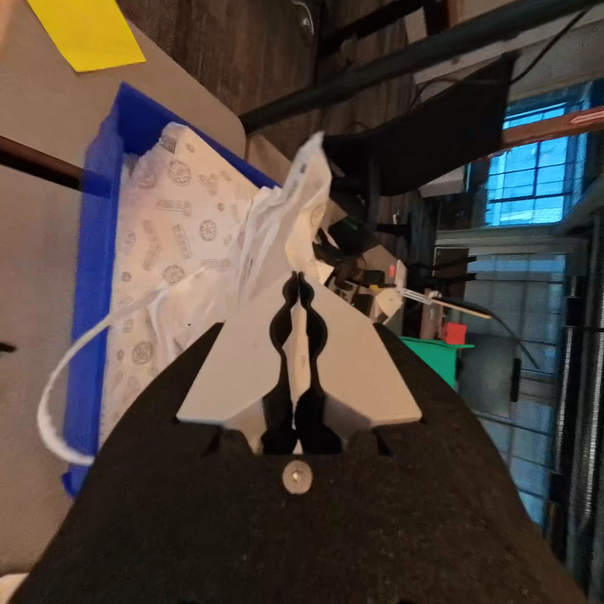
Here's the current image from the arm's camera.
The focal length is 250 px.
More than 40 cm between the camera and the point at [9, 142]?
no
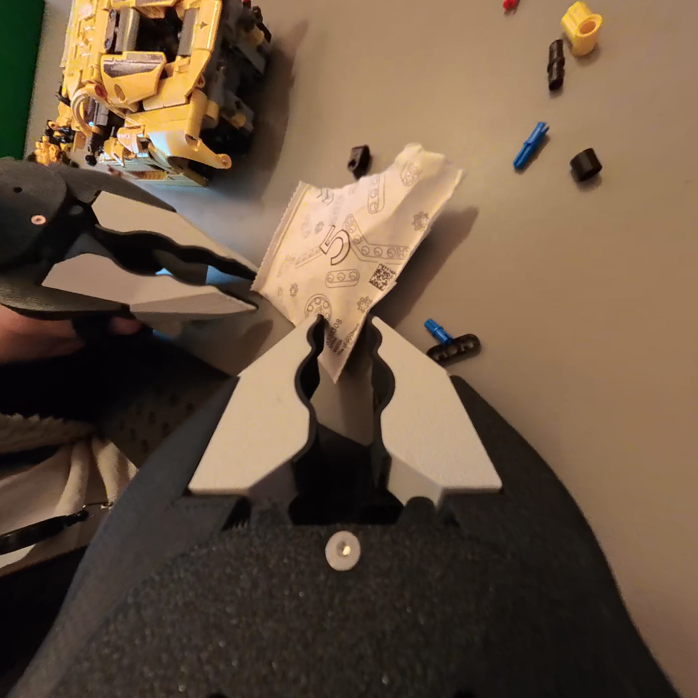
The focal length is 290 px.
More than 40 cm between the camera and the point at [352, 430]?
no
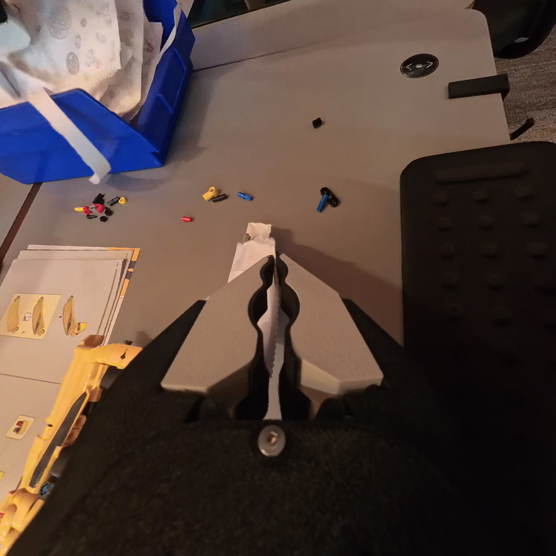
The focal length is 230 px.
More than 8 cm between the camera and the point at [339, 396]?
no
